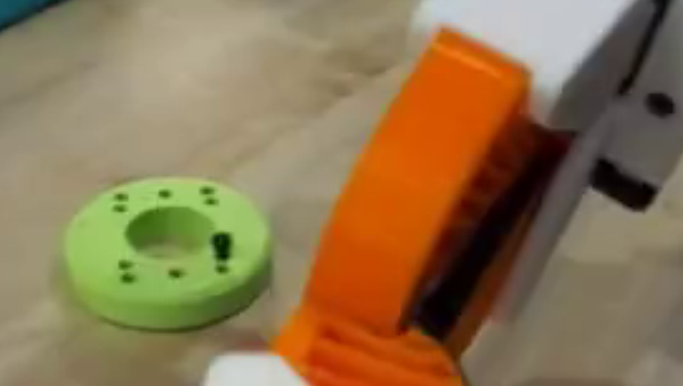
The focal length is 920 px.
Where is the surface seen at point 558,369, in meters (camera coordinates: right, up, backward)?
(0.095, -0.077, -0.388)

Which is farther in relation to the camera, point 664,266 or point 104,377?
point 664,266

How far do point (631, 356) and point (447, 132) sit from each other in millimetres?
277

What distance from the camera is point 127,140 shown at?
0.513m

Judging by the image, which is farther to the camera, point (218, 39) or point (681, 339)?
point (218, 39)

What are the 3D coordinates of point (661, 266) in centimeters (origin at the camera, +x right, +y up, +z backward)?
(16.3, -3.7, -45.1)

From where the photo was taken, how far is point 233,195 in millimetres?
443

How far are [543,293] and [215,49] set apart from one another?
28.4 centimetres

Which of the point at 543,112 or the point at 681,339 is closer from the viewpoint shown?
the point at 543,112

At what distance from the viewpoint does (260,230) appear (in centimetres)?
42.1

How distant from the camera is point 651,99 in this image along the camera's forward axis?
0.702 feet

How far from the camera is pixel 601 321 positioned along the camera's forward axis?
414 millimetres

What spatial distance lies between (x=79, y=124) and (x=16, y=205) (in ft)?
0.251

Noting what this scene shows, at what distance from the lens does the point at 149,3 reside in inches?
25.55

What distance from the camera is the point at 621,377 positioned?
38.6 centimetres

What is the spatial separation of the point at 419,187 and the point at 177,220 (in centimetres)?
29.3

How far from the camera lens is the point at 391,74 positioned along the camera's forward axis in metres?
0.595

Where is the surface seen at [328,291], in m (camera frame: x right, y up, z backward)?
(-0.002, -0.017, -0.156)

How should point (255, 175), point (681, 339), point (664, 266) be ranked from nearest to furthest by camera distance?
point (681, 339), point (664, 266), point (255, 175)

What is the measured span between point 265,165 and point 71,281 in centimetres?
13.6

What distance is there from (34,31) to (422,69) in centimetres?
49.3

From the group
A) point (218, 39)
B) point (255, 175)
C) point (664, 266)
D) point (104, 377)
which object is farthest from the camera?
point (218, 39)

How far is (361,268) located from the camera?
15.4 cm
